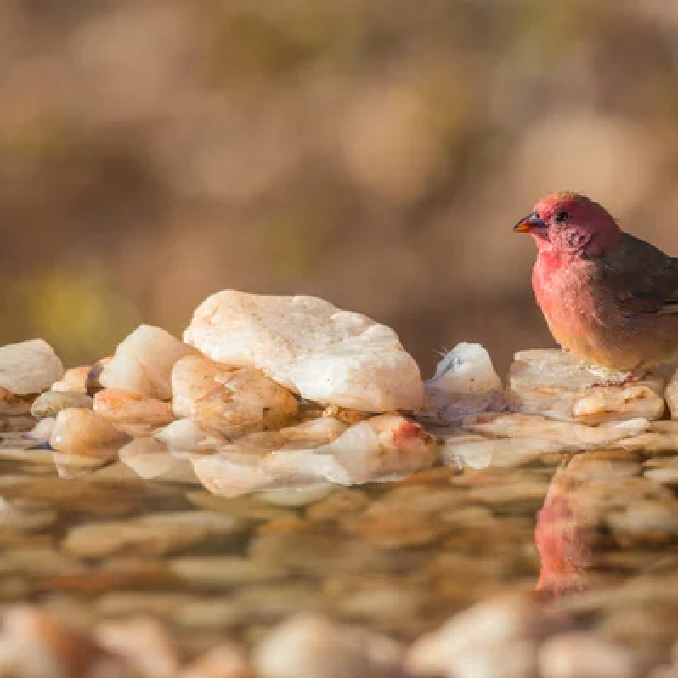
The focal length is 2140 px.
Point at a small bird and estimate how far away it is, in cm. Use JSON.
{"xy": [621, 288], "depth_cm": 71.0}
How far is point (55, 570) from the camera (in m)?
0.534
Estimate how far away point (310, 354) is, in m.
0.683
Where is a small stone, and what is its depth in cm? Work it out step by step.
Pixel: (310, 349)
Endpoints: (194, 313), (422, 386)
Apparent size = sqrt((422 - 194)^2 + (386 - 313)^2) = 239 px
True size ≈ 7.6 cm
Distance from the camera = focal length * true size / apparent size = 2140 * 7.6 / 239 = 68.1 cm
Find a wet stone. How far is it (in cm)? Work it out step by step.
Pixel: (578, 389)
Endpoints: (508, 378), (665, 405)
Apparent size = sqrt((665 - 508)^2 + (405 - 378)^2) = 159 px
True size ≈ 5.2 cm
Distance from the camera = focal length * true size / apparent size = 2140 * 5.2 / 159 = 70.0 cm
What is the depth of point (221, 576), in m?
0.529
